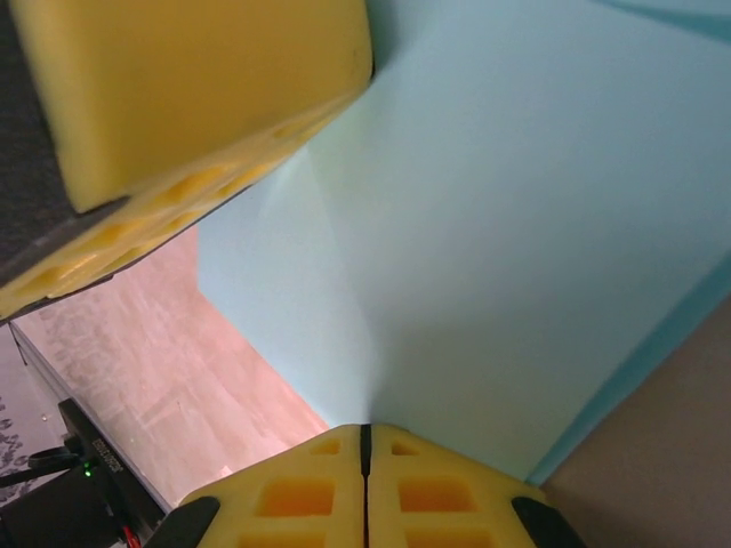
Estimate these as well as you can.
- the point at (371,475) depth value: 2.7 inches.
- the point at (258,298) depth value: 4.3 inches.
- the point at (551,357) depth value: 2.4 inches.
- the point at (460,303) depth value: 2.7 inches.
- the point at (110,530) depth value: 11.9 inches.
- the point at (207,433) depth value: 6.6 inches.
